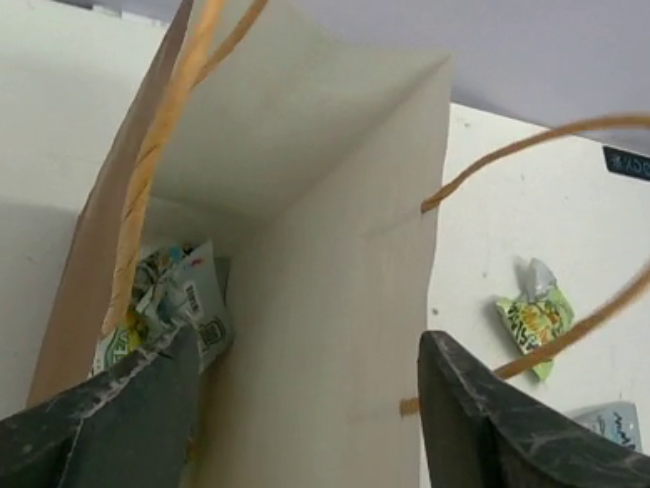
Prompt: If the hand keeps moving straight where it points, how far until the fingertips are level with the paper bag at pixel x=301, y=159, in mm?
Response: The forward distance from the fingertips along the approach axis to the paper bag at pixel x=301, y=159 is 173 mm.

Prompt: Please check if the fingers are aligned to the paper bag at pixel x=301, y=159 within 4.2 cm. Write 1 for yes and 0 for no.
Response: 0

